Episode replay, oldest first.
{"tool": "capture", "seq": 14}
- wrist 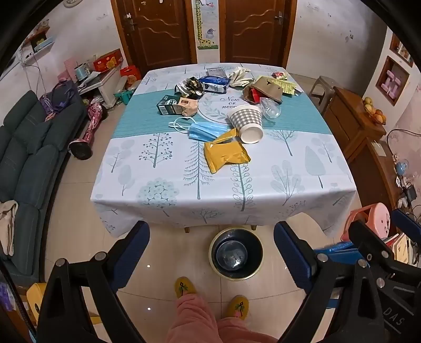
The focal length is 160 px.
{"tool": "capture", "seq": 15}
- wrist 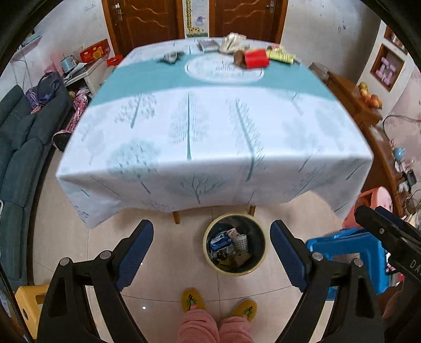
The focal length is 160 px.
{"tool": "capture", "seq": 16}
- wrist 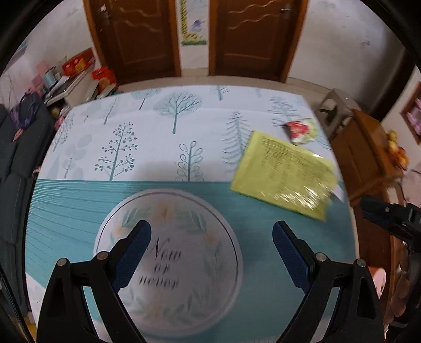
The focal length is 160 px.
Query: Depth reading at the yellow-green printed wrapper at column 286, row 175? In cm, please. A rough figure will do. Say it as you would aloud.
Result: Twenty-one centimetres.
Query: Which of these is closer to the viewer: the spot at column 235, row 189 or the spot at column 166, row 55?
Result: The spot at column 235, row 189.
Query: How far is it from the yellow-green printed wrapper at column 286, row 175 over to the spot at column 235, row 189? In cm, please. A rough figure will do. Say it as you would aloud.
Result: Eight centimetres.
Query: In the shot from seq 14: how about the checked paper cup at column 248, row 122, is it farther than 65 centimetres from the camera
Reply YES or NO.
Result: NO.
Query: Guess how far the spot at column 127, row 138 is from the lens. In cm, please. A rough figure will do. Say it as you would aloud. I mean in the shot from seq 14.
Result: Thirty-nine centimetres.
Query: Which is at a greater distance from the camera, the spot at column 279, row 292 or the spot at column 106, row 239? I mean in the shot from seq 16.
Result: The spot at column 106, row 239.
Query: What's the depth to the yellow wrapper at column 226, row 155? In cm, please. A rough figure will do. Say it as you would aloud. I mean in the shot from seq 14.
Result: Thirty-two centimetres.
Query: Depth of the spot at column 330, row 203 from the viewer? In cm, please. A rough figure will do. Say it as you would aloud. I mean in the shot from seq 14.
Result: Thirty-seven centimetres.
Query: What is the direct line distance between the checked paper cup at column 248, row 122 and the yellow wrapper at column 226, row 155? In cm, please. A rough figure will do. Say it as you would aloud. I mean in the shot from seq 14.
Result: Nine centimetres.
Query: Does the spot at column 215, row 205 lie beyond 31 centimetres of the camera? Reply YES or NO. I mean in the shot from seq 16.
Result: NO.
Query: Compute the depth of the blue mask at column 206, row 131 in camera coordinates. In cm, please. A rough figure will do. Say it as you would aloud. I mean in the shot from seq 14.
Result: Thirty-four centimetres.
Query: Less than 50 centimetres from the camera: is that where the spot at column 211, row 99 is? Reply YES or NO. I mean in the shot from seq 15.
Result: YES.
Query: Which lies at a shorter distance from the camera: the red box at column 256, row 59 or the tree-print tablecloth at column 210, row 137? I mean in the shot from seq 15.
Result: The tree-print tablecloth.
